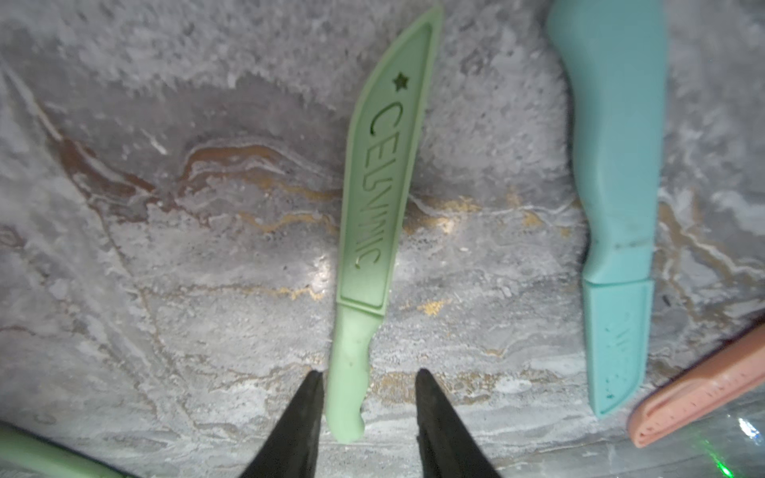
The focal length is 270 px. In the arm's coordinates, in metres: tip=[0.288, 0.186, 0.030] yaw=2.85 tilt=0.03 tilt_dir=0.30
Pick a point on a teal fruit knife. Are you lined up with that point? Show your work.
Teal fruit knife: pixel (386, 122)
Where the gripper would land: (373, 342)
Error right in the image ~ 0.003 m
Error up in the image ~ 0.081 m
Image right, in the arm's axes = (cos(yaw), sin(yaw)) = (cos(2.85), sin(2.85)) = (-0.958, 0.287)
Image up, in the arm's axes = (-sin(yaw), cos(yaw)) = (-0.287, -0.958)
Move = error right * image right + error up * image up = 0.003 * (-0.958, 0.287) + 0.081 * (-0.287, -0.958) = (-0.026, -0.077) m
Target = tip + move = (0.288, 0.186) + (-0.026, -0.077) = (0.262, 0.109) m
Length of the move = sqrt((-0.026)**2 + (-0.077)**2) = 0.081 m
Lined up (within 0.02 m)? 0.081 >= 0.02, so no
